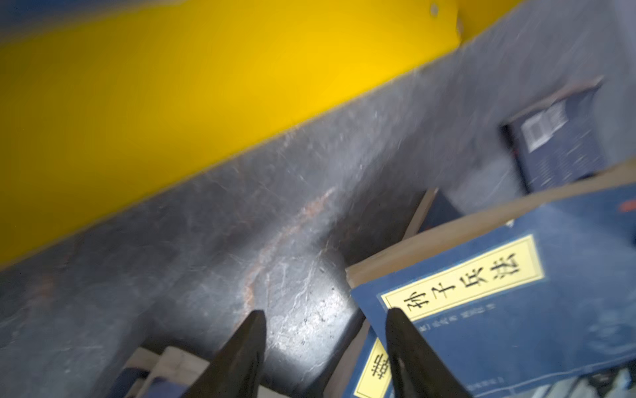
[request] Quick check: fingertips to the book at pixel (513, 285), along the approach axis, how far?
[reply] Approximately 3.6 centimetres
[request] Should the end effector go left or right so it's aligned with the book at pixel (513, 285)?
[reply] Right
